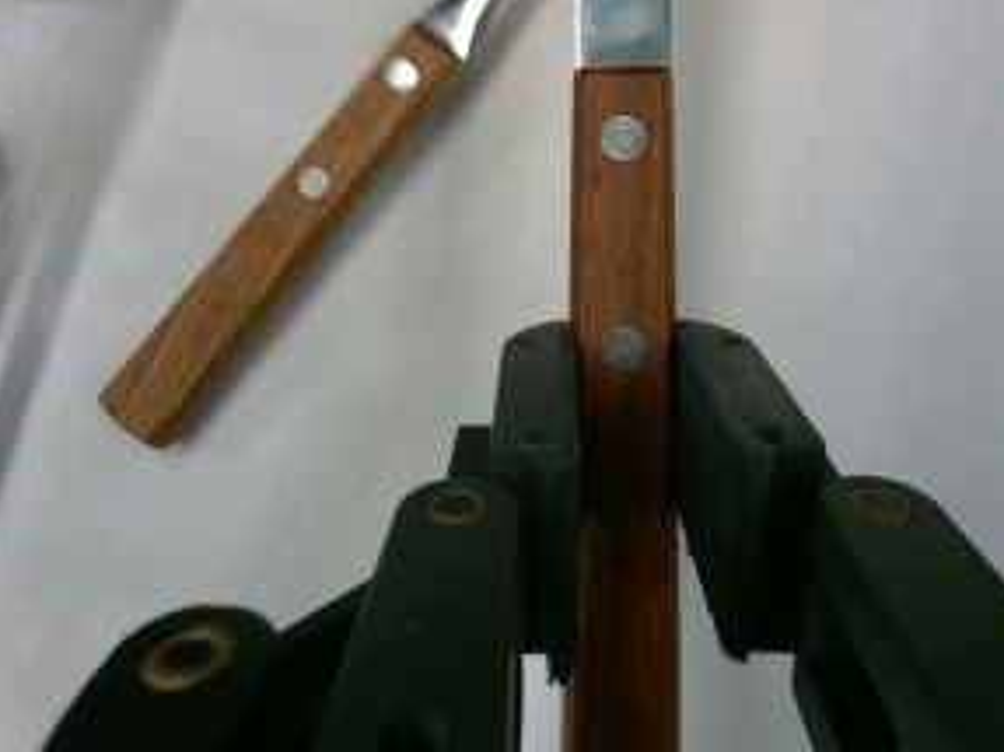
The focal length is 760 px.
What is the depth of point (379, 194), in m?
0.158
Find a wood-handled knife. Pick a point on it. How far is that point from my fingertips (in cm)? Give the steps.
Where the fingertips would meet: at (624, 382), depth ≈ 11.4 cm
Wood-handled knife: at (624, 264), depth ≈ 8.9 cm
Forward = object depth - fingertip depth = 8.9 - 11.4 = -2.5 cm
Right of the fingertips ≈ -0.2 cm
Down from the fingertips ≈ -1.5 cm
Total distance = sqrt(forward^2 + right^2 + down^2) = sqrt((-2.5)^2 + (-0.2)^2 + (-1.5)^2) = 2.9 cm
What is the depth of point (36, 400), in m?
0.158
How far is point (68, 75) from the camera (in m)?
0.162
